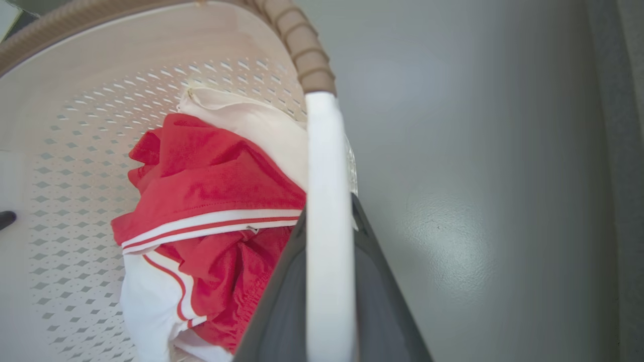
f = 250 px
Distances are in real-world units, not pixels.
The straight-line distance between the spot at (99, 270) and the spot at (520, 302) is 14 inches.
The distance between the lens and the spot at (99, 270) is 8 inches.
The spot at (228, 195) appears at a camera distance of 7 inches.
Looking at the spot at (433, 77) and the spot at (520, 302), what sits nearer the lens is the spot at (520, 302).
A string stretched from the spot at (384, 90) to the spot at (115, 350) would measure 12 inches.
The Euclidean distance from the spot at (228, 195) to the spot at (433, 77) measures 8 inches.
